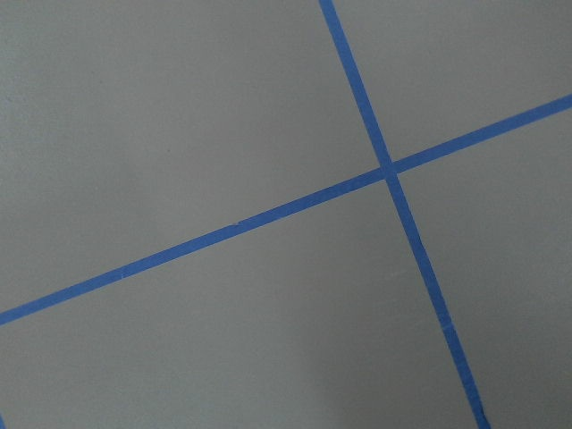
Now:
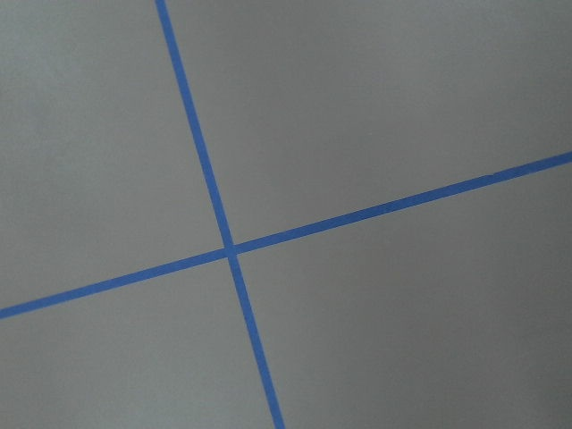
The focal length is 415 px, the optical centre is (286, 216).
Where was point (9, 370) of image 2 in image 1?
out of view
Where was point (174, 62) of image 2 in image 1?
out of view
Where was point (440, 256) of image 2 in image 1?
[193, 319]
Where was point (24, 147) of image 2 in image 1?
out of view
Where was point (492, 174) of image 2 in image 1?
[241, 222]
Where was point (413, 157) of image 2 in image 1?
[151, 210]
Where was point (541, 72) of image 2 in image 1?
[286, 97]
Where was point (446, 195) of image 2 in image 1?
[193, 250]
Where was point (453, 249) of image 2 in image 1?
[207, 311]
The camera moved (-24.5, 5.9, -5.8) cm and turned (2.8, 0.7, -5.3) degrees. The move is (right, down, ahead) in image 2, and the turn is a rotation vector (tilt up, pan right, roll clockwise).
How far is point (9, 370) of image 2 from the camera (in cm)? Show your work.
Match in image 1: out of view, so can't triangulate
Estimated depth: about 43.7 cm
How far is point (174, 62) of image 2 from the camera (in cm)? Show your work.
Match in image 1: out of view, so can't triangulate
Estimated depth: about 42.4 cm
